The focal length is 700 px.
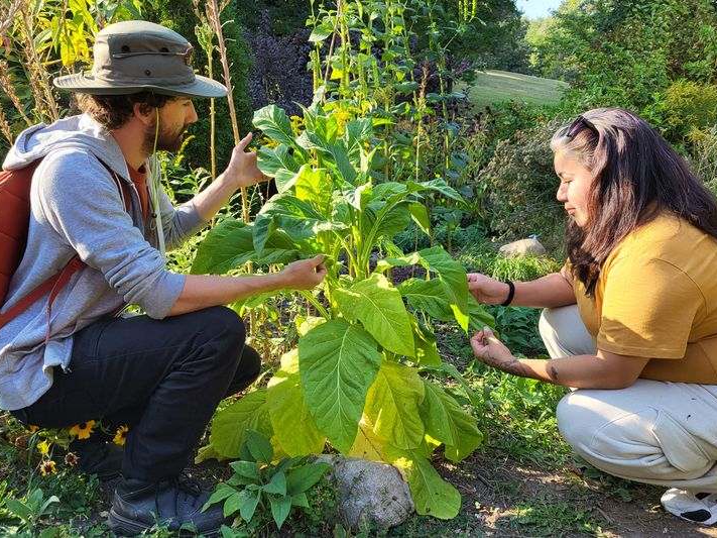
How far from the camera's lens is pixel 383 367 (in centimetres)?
243

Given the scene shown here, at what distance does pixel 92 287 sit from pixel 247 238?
55 cm

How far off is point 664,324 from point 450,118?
3.89 metres

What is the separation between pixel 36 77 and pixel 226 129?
242cm

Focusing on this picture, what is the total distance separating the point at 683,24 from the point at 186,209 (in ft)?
32.7

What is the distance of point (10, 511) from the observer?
2.21m

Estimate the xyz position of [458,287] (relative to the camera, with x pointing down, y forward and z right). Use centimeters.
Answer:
(6, 228, 32)

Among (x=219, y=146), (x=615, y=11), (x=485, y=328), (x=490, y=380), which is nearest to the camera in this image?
(x=485, y=328)

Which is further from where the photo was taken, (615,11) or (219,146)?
(615,11)

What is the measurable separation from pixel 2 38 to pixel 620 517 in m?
2.71

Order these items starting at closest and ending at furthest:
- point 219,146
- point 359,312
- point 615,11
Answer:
1. point 359,312
2. point 219,146
3. point 615,11

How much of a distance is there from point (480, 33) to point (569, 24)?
163cm

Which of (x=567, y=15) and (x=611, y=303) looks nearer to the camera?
(x=611, y=303)

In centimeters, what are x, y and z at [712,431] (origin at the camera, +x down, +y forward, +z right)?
(54, 234, 117)

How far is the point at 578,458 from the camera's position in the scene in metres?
2.79

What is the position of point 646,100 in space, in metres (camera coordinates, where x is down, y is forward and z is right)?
(-2.07, 8.69, 3.54)

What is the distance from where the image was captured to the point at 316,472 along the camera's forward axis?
2.29 meters

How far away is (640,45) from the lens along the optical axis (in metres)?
9.95

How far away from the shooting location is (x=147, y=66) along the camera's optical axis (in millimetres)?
2126

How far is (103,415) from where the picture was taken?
2.32m

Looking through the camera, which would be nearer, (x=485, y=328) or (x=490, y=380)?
(x=485, y=328)

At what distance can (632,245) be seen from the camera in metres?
2.28

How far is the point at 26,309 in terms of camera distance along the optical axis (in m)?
2.16
